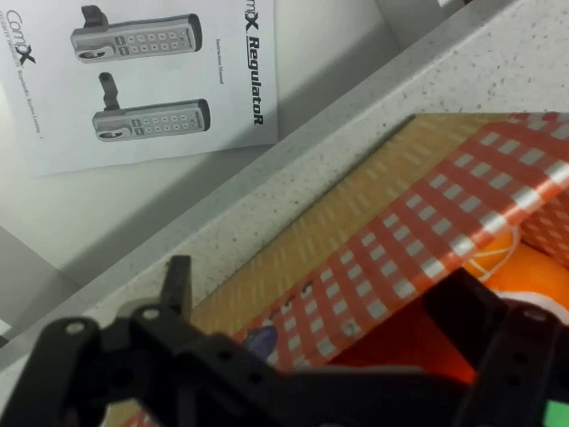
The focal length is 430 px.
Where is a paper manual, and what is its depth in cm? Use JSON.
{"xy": [137, 77], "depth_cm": 33.5}
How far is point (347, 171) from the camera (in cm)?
21.7
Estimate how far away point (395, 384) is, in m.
0.092
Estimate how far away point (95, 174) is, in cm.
37.2
